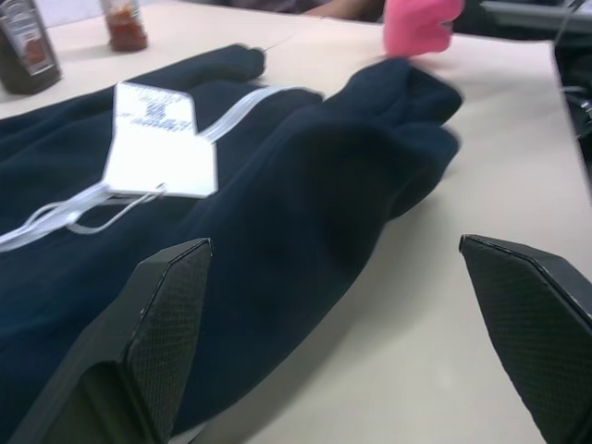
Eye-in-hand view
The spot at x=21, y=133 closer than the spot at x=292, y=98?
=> yes
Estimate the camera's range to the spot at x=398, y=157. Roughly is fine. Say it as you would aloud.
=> one hundred sixty-six millimetres
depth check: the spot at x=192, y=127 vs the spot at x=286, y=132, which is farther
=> the spot at x=192, y=127
